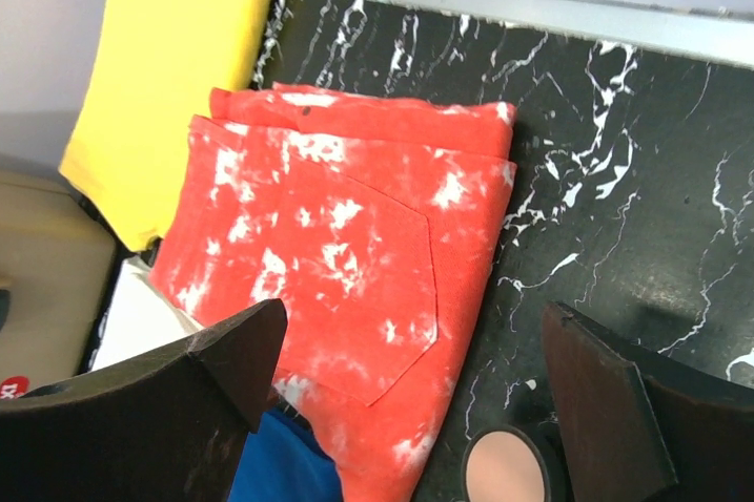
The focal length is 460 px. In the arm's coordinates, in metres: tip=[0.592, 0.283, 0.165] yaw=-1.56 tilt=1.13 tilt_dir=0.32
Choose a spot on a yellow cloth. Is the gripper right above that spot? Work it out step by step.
Yellow cloth: at (165, 95)
Spot straight below the gripper: (542, 319)
Gap right in the image ≈ -0.362 m
Gap up in the image ≈ 0.230 m
Image right, in the arm's axes = (cos(yaw), sin(yaw)) = (cos(-1.56), sin(-1.56)) = (0.011, -1.000)
Image up, in the arm's axes = (-sin(yaw), cos(yaw)) = (1.000, 0.011)
Move = gap right × image right + gap up × image up = -0.362 × (0.011, -1.000) + 0.230 × (1.000, 0.011) = (0.226, 0.365) m
Goal = tip + move = (0.592, 0.283) + (0.226, 0.365) = (0.818, 0.648) m
Distance to move = √(0.226² + 0.365²) = 0.429 m
Lined up (within 0.02 m)? 0.429 ≥ 0.02, so no
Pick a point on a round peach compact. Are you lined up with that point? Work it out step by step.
Round peach compact: at (502, 473)
Spot straight below the gripper: (542, 319)
Gap right in the image ≈ -0.007 m
Gap up in the image ≈ -0.073 m
Image right, in the arm's axes = (cos(yaw), sin(yaw)) = (cos(-1.56), sin(-1.56)) = (0.011, -1.000)
Image up, in the arm's axes = (-sin(yaw), cos(yaw)) = (1.000, 0.011)
Move = gap right × image right + gap up × image up = -0.007 × (0.011, -1.000) + (-0.073) × (1.000, 0.011) = (-0.073, 0.006) m
Goal = tip + move = (0.592, 0.283) + (-0.073, 0.006) = (0.519, 0.289) m
Distance to move = √((-0.073)² + 0.006²) = 0.073 m
Lined up (within 0.02 m)? 0.073 ≥ 0.02, so no
